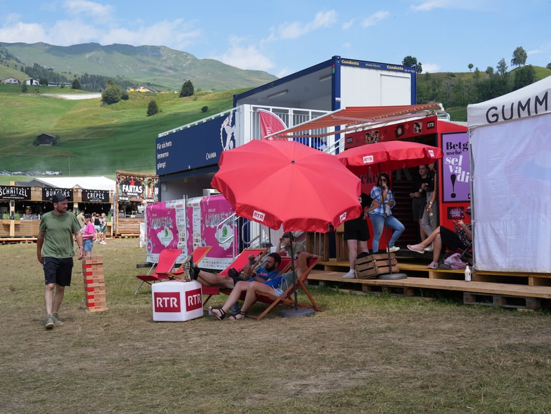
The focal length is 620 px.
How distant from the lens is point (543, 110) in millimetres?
7725

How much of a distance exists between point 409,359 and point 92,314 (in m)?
5.18

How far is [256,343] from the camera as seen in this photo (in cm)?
614

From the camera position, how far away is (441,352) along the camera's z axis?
528 centimetres

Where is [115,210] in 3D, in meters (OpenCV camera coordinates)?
(-9.03, 0.20, 35.02)

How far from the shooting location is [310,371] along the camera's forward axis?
4.85m

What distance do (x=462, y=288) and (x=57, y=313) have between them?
17.1ft

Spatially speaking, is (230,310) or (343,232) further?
(343,232)

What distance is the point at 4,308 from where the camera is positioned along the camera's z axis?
9795 millimetres

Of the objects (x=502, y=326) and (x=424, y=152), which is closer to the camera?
(x=502, y=326)

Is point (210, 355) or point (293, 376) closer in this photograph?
point (293, 376)

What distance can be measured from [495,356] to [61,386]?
341cm

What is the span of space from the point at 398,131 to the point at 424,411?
7.66 metres

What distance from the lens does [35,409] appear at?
409 centimetres

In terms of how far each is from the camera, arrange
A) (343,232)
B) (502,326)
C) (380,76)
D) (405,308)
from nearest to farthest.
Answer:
(502,326), (405,308), (343,232), (380,76)

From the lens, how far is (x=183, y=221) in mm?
15155

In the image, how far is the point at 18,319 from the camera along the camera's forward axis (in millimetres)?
8621

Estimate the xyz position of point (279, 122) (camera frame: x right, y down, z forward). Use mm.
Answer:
(93, -2025, 14892)

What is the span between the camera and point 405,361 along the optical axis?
16.4 feet

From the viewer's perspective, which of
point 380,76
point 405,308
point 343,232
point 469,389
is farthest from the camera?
point 380,76

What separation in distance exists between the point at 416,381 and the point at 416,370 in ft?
1.05

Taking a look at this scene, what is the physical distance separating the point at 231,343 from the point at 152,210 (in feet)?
36.6

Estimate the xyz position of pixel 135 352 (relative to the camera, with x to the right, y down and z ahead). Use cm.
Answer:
(-133, 139, 589)
